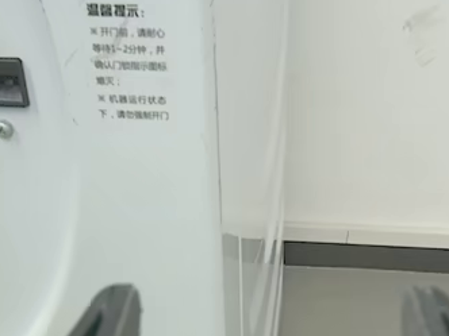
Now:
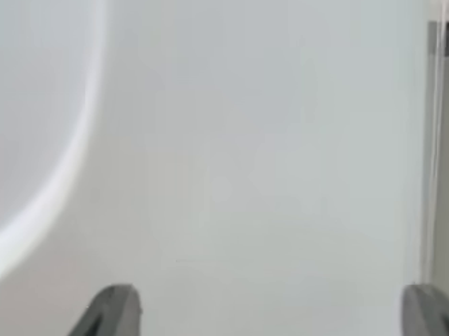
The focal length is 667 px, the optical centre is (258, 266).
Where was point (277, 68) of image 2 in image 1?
[155, 313]
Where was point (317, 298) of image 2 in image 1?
out of view
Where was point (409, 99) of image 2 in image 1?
[221, 331]
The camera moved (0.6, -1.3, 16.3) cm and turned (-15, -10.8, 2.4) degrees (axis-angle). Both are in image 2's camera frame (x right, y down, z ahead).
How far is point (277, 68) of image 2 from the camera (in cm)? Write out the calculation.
Match in image 1: (155, 313)
Lens distortion: small
Without the rotation = (155, 313) rotated by (15, 10.8, -2.4) degrees = (280, 138)
Parallax in y = 138 - 68 = 70 px
Pixels from centre = 138 - 266 = -128 px
Depth = (focal length × move down - pixels from centre × move ahead) / parallax = (667 × (-1.3) - (-128) × 16.3) / 70 = (-867.1 - (-2086.4)) / 70 = 1219.3 / 70 = 17.4 cm
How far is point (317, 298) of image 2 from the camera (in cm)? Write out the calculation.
Match in image 1: out of view, so can't triangulate
Depth ≈ 24.3 cm
